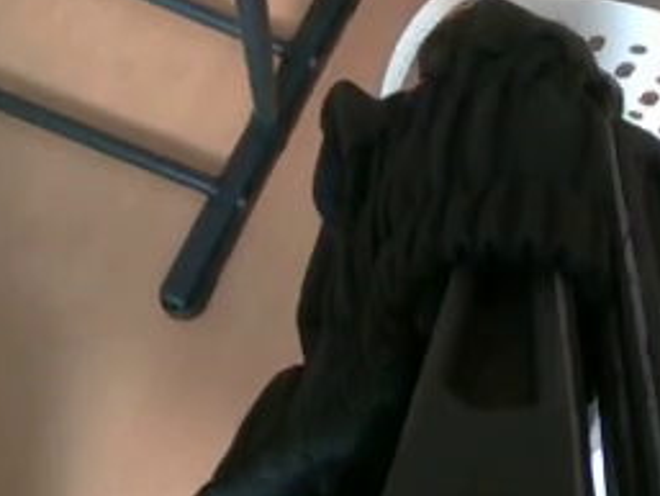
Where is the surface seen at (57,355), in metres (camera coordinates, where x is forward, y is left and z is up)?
(0.832, 0.236, -0.095)

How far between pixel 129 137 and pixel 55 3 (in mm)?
166

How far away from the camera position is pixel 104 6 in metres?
0.918

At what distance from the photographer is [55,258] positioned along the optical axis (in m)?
0.853

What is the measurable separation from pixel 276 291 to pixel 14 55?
352mm

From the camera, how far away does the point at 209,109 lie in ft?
2.929

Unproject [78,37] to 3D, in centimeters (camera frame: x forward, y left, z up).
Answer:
(90.8, 24.8, 21.6)

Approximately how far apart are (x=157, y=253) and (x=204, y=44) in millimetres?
225

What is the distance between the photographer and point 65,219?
862 mm

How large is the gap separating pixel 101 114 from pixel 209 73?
11.1cm

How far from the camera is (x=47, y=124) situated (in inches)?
34.44

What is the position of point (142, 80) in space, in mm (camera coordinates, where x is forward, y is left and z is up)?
(898, 184, 171)

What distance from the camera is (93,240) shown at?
858mm

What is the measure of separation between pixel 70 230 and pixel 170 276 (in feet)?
0.359

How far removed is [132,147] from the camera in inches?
34.19

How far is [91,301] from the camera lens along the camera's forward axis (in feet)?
2.769

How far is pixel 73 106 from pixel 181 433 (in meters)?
0.336

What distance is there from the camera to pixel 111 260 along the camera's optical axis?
0.853 metres
